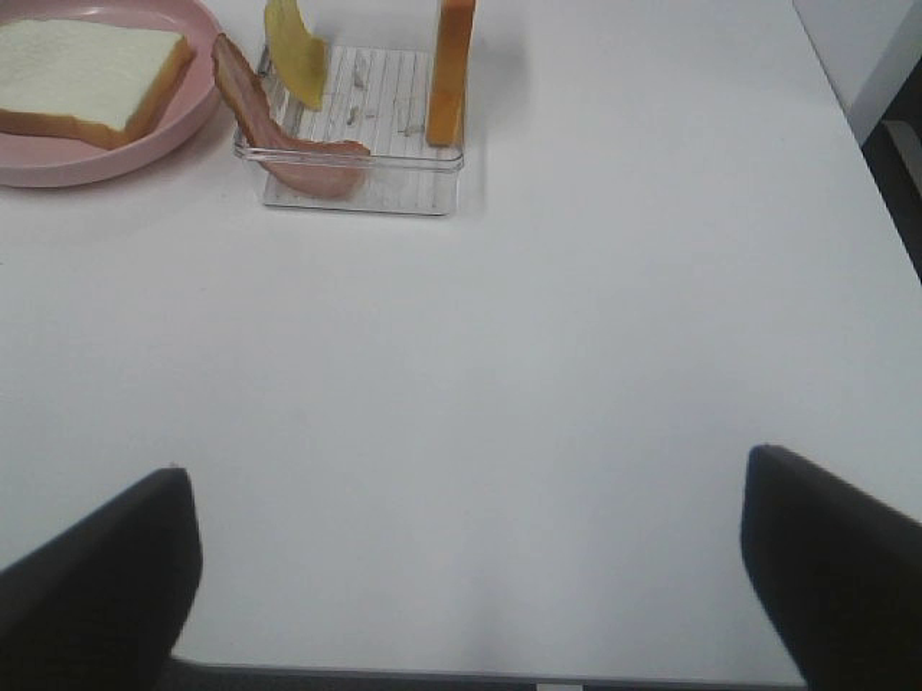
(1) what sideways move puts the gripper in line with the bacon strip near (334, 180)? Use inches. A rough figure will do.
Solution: I'd say 3 in left.
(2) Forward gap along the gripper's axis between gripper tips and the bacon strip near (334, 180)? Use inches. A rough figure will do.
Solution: It's 13 in.
